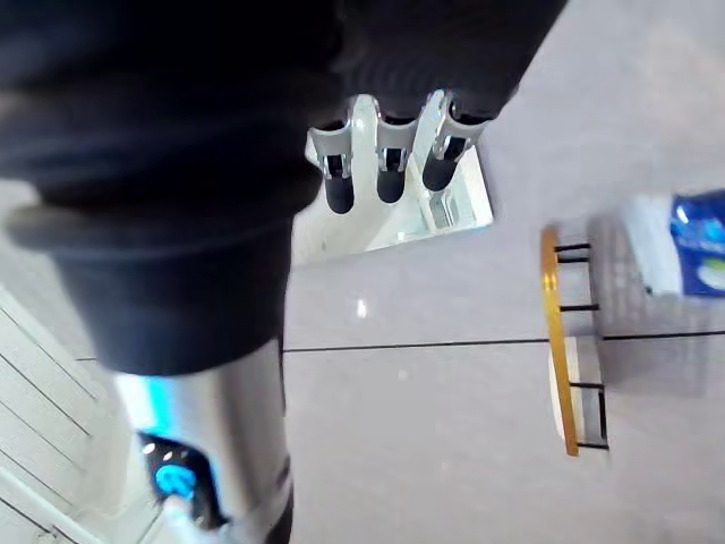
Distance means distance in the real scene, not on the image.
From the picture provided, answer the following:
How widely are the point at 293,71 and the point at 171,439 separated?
0.073 metres

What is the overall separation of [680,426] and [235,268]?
1.907 feet

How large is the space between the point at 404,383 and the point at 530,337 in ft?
0.688

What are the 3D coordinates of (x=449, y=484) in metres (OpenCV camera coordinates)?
(0.172, 0.356, 0.612)

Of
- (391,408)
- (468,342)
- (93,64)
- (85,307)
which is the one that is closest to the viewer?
(93,64)

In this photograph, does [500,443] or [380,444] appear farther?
[380,444]

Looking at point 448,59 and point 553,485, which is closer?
point 448,59

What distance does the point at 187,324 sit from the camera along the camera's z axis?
0.205ft

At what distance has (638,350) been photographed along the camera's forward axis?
41.7 centimetres

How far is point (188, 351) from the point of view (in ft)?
0.213

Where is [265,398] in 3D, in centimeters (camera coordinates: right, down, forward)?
(-1.9, 2.5, 7.6)

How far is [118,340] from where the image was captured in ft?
0.211

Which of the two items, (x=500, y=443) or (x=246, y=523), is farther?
(x=500, y=443)

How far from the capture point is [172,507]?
78 mm

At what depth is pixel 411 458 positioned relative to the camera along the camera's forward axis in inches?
24.82

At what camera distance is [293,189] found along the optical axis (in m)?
0.064

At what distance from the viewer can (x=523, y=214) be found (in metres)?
0.436

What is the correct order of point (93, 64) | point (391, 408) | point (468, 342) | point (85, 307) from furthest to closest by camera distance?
point (391, 408) → point (468, 342) → point (85, 307) → point (93, 64)

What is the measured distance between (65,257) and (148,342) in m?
0.019

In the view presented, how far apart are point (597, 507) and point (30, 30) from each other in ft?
2.360

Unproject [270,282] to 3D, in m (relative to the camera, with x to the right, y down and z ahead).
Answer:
(-0.017, 0.000, 0.070)

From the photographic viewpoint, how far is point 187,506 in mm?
77

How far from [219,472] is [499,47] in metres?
0.102
